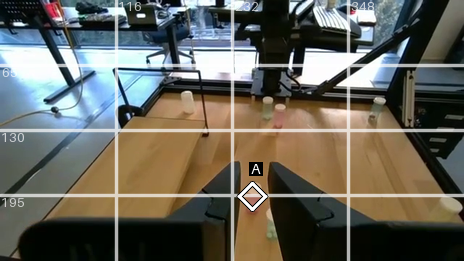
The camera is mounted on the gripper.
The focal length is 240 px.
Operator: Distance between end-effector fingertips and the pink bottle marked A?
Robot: approximately 30.4 cm
